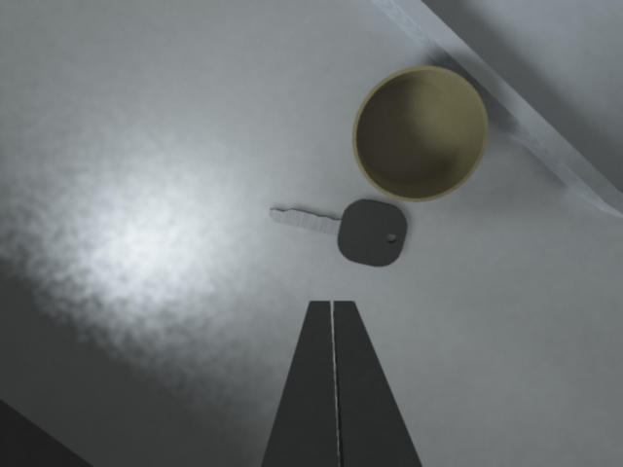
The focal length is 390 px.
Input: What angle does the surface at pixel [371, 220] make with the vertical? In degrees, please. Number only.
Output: 90
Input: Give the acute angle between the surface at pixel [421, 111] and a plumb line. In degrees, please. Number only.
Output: 90
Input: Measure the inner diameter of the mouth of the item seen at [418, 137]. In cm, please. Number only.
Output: 3.9
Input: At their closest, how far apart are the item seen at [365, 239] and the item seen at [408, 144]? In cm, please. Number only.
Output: 0.8
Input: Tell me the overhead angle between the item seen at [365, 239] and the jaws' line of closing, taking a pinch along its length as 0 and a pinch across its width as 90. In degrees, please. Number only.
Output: 11
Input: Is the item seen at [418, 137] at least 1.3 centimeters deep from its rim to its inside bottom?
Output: yes
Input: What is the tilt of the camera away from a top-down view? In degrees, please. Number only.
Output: 18
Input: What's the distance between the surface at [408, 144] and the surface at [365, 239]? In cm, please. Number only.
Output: 4.2
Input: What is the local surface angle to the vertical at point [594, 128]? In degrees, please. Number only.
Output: 90
